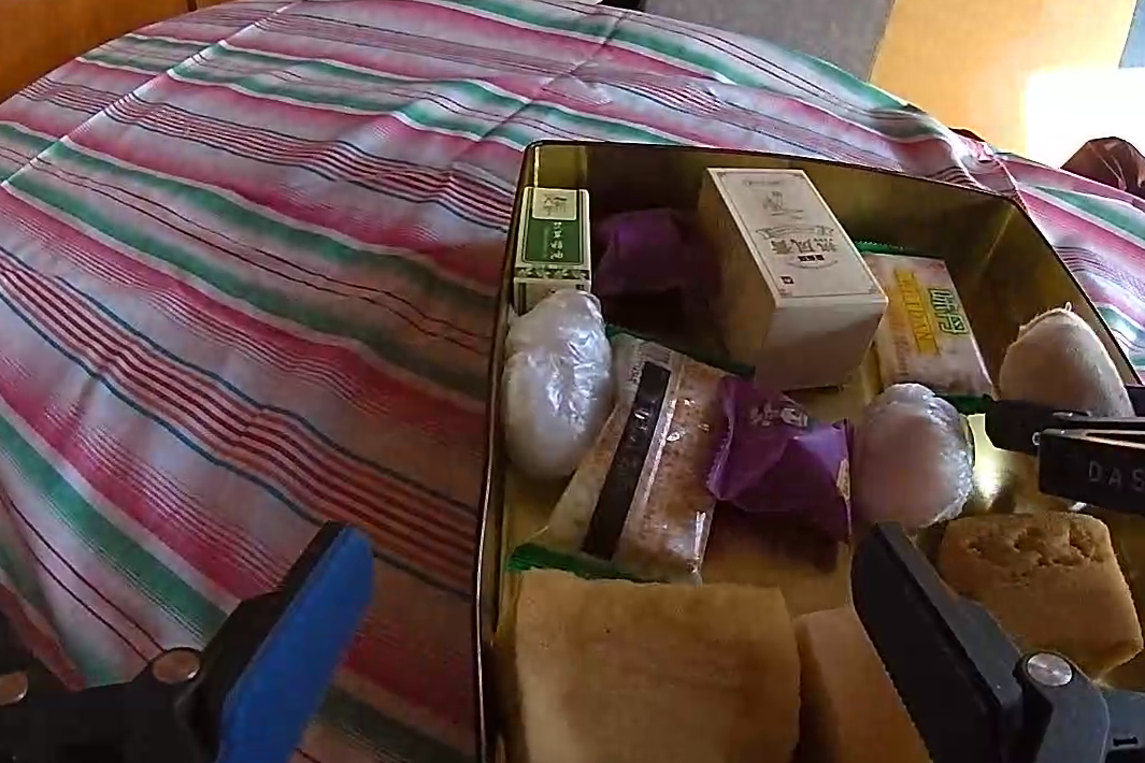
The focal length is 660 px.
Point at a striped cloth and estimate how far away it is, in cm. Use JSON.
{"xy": [198, 283], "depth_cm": 28.2}
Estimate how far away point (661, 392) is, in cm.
22.8
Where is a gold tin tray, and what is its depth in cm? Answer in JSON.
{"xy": [1004, 268], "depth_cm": 33.1}
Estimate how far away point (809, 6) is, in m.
0.874
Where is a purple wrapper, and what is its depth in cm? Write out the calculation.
Pixel: (777, 462)
Edge pixels: (768, 518), (801, 409)
Span in the image = √((801 − 768)² + (518 − 409)²) = 114 px
Actual span ≈ 3.9 cm
Distance from the camera = focal length × actual span / span in the image = 660 × 3.9 / 114 = 22.6 cm
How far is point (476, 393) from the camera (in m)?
0.259
